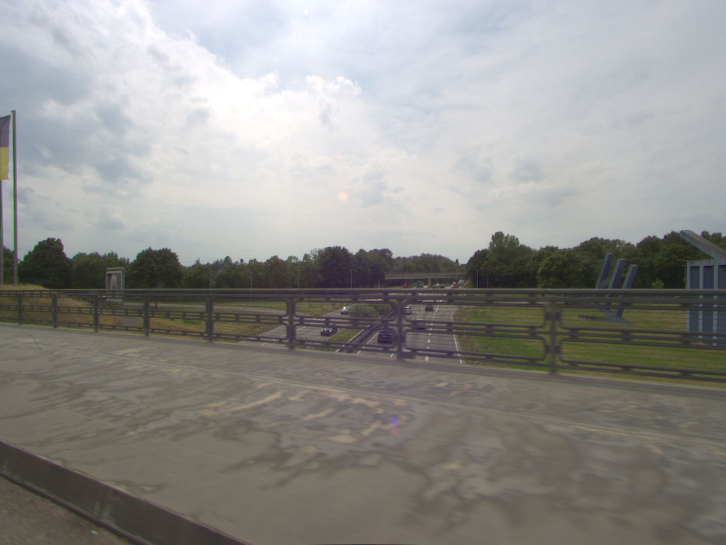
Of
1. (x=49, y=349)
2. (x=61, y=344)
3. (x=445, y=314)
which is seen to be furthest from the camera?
(x=61, y=344)

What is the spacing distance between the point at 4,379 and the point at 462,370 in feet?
122

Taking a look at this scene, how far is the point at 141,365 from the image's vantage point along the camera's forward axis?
22.7 ft

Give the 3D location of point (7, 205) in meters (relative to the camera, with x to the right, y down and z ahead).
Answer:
(-40.52, -7.32, 50.92)

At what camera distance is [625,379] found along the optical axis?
3765cm

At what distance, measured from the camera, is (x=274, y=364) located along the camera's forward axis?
6903 mm

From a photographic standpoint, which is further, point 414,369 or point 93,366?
point 414,369

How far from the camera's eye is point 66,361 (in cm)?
734

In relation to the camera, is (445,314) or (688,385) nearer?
(445,314)

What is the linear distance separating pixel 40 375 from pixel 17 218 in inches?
2173

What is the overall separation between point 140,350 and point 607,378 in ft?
129

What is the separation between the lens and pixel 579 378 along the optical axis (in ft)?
124

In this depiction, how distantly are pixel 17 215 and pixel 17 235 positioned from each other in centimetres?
210

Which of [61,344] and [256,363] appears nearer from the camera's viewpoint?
[256,363]

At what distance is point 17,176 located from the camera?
4945cm

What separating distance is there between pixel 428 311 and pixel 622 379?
38.6m

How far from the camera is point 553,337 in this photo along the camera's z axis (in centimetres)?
560

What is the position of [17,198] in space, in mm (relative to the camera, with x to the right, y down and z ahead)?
(-38302, -7837, 49443)

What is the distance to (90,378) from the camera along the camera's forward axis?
20.1 feet

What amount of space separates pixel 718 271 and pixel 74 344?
65.6 m

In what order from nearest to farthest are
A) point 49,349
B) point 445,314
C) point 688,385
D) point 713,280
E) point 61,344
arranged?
point 445,314, point 49,349, point 61,344, point 688,385, point 713,280

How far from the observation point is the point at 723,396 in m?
31.4

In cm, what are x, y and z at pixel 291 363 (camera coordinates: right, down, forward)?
(-111, 136, 694)
